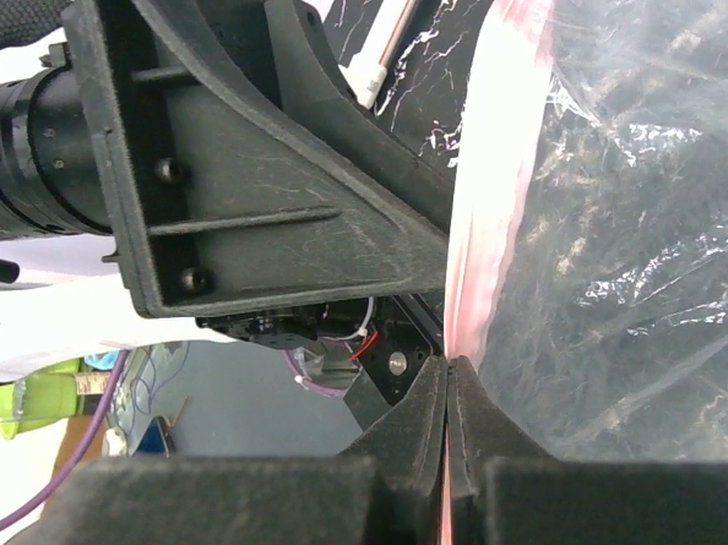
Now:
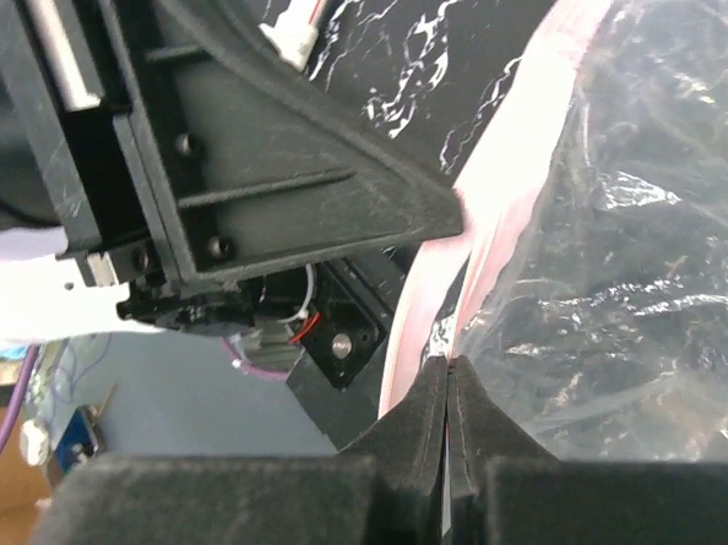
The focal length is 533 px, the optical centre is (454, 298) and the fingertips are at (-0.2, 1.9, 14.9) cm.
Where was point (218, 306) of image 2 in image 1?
[284, 318]
